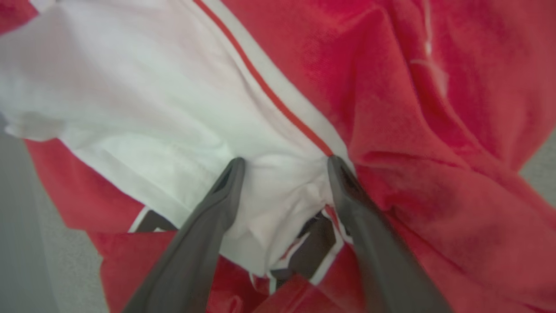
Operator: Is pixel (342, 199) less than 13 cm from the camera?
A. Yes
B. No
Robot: A. Yes
